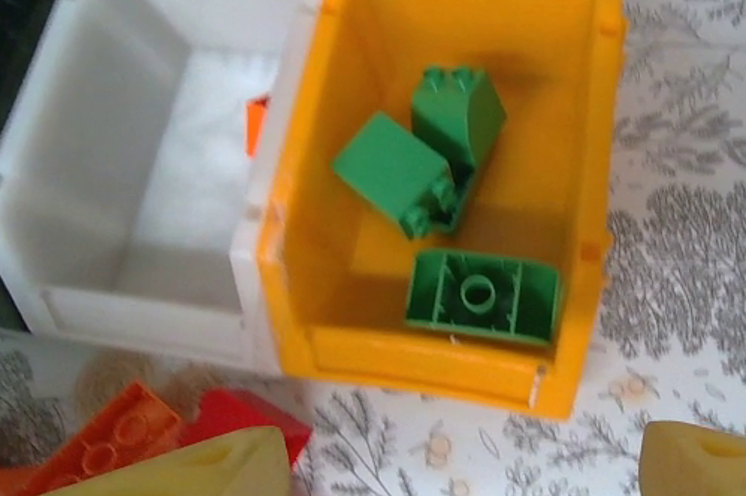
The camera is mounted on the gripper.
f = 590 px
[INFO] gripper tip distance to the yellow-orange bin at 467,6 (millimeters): 210
